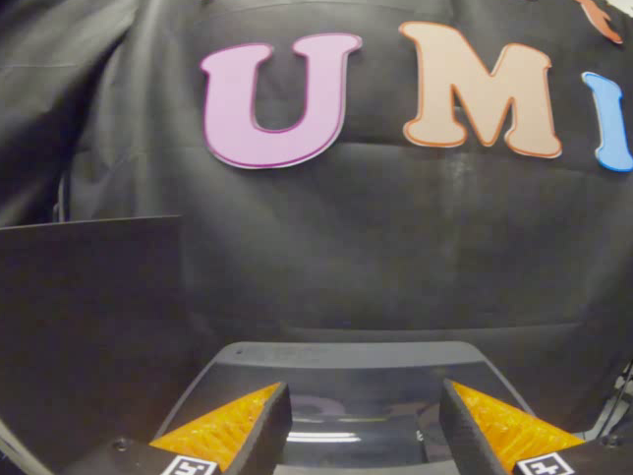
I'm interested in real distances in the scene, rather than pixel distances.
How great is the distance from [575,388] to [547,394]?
71mm

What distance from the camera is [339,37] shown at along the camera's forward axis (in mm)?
398

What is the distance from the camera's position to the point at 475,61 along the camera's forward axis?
37.6cm

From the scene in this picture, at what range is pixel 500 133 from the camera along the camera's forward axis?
0.380 m

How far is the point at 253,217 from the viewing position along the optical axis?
432mm

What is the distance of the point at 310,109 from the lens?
16.15 inches

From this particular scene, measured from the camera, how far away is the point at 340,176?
1.352ft

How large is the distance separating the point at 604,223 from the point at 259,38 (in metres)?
0.658

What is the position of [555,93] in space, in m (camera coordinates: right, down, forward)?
(0.368, -0.284, 0.365)

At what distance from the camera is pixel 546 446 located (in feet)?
0.199

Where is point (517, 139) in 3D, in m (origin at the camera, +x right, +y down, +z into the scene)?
(0.278, -0.171, 0.377)

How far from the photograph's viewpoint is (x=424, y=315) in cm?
41.5

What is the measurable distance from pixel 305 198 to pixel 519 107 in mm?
352

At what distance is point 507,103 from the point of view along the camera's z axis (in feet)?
1.229

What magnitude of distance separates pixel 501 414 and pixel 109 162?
0.615 metres

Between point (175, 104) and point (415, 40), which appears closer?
point (415, 40)

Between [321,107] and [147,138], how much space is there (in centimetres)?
28.4

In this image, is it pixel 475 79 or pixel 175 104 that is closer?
pixel 475 79

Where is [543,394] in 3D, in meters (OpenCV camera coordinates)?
(0.394, 0.322, 0.403)

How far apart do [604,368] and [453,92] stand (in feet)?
2.101
